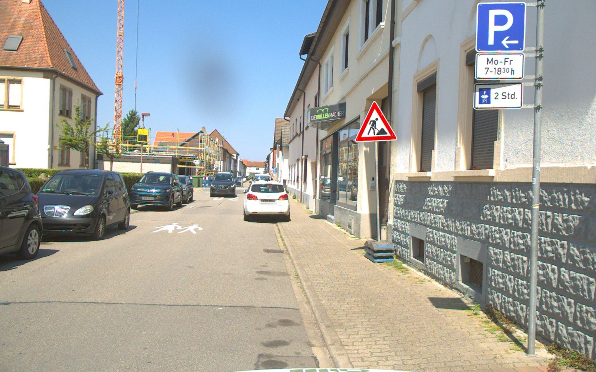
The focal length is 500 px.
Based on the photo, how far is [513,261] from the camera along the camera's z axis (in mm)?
5402

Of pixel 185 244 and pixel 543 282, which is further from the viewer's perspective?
pixel 185 244

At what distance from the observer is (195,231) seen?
1481 centimetres

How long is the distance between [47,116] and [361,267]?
1221 inches

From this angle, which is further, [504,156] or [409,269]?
[409,269]

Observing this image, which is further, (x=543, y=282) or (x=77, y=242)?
(x=77, y=242)

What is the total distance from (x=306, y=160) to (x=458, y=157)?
23.5 meters

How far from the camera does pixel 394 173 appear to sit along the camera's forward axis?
10373mm

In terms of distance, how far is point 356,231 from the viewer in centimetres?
1414

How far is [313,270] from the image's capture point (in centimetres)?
879

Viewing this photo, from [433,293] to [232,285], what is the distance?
2880mm

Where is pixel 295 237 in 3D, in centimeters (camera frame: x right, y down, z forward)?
(-19, 146, 1393)

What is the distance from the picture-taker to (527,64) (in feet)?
14.6

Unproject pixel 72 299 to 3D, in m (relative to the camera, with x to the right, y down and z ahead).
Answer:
(-2.83, 1.37, 6.16)

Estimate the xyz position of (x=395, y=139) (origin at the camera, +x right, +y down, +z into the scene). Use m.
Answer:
(1.81, -0.81, 9.80)

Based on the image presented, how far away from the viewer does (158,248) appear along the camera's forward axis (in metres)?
10.9

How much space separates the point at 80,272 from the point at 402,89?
6634mm

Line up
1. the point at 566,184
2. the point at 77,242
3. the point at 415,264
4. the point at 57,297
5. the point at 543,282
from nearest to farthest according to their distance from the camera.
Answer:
1. the point at 566,184
2. the point at 543,282
3. the point at 57,297
4. the point at 415,264
5. the point at 77,242

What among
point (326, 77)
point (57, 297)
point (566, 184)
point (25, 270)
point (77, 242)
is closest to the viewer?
point (566, 184)

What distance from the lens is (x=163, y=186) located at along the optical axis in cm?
2255

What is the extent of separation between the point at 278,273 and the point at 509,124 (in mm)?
4521

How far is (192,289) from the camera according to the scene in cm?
698

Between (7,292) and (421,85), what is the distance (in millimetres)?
7084
